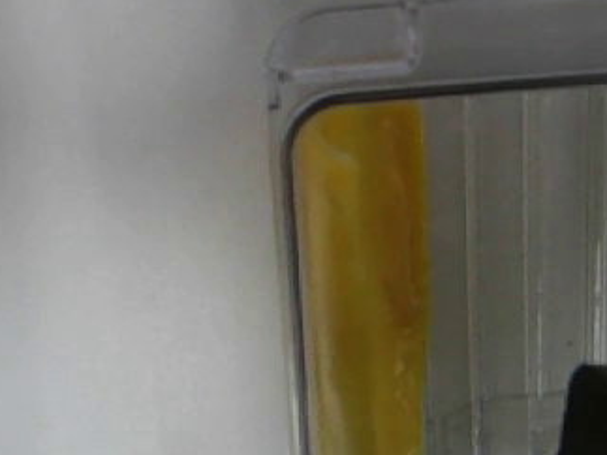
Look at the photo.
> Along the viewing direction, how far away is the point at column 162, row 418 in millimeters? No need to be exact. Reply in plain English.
198 millimetres or so.
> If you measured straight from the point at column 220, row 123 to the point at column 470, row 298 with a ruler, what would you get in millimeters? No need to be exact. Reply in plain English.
Estimated: 62 millimetres.
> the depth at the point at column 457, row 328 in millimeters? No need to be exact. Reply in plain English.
Roughly 197 millimetres.
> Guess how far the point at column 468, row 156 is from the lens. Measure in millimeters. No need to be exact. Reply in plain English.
Approximately 187 millimetres.
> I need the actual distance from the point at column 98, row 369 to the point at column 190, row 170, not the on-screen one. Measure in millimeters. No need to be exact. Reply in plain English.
roughly 48 millimetres
